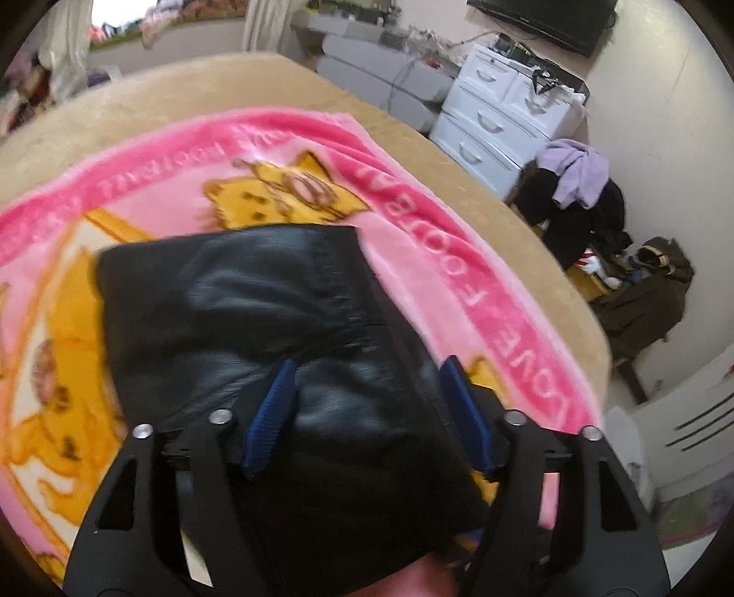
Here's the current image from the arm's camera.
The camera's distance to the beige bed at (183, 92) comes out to 546 mm.
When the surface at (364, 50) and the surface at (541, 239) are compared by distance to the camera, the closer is the surface at (541, 239).
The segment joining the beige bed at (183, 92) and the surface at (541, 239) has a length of 1332 mm.
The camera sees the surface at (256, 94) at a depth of 593 mm.
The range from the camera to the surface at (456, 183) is 523 mm.
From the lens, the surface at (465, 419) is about 83 mm away.
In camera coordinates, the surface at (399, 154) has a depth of 526 mm.
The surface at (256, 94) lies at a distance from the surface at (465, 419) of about 846 mm.
